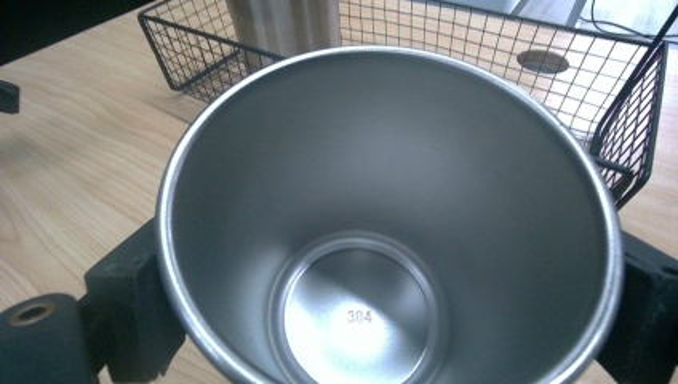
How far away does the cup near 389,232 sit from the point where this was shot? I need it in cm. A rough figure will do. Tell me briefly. The cup near 389,232 lies at roughly 12 cm from the camera.
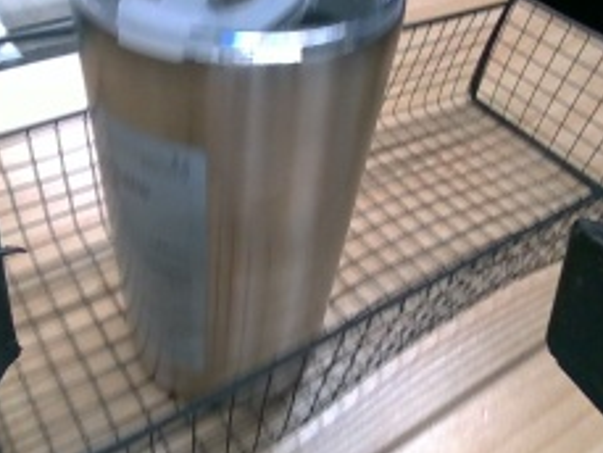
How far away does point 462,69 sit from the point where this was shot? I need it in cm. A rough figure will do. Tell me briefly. Point 462,69 lies at roughly 45 cm from the camera.
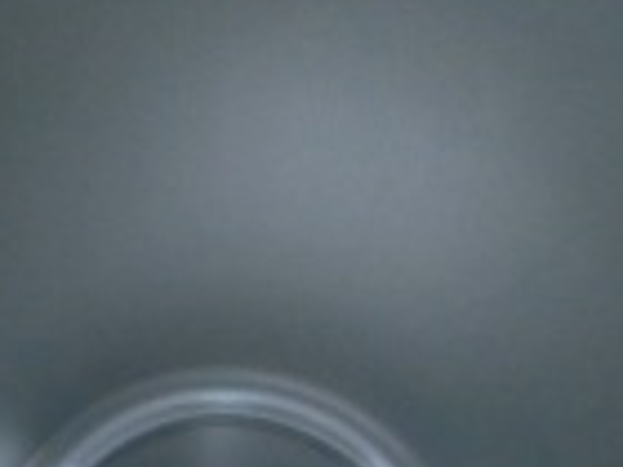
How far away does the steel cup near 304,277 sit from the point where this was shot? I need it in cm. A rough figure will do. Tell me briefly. The steel cup near 304,277 lies at roughly 12 cm from the camera.
